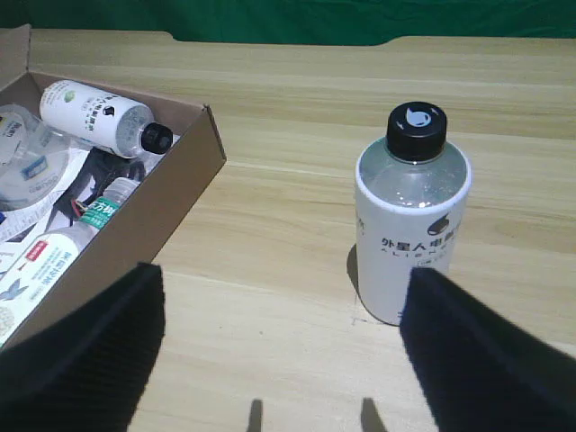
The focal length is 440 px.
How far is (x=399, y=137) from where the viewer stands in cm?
22.9

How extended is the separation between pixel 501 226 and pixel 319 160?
7.53 inches

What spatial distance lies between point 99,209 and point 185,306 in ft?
0.379

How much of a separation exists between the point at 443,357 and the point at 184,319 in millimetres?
318

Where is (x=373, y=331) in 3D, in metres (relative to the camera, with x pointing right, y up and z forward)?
(0.070, -0.106, 0.354)

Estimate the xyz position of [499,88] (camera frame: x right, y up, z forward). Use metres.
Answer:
(0.248, 0.130, 0.521)

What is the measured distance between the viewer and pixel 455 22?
34.26 inches

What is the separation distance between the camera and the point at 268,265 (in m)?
0.408

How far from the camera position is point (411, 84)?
54.9 centimetres

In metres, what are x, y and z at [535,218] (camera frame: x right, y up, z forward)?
(0.223, -0.017, 0.401)

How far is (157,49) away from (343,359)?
55.5 cm

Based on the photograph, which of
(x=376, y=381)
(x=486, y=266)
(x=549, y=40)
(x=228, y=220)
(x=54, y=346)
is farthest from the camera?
(x=549, y=40)

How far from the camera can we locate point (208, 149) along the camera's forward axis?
0.463m

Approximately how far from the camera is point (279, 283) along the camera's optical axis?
0.394 meters

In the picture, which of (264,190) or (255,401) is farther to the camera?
(264,190)

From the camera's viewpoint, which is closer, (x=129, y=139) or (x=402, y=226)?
(x=402, y=226)

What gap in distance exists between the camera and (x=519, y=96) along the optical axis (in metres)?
0.507

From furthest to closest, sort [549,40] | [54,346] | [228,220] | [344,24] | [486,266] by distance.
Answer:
[344,24], [549,40], [228,220], [486,266], [54,346]

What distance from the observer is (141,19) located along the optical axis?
3.537 ft

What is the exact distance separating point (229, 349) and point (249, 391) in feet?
0.125

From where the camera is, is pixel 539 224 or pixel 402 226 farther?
pixel 539 224

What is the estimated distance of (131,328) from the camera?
99 mm

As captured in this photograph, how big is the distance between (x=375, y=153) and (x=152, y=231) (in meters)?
0.243
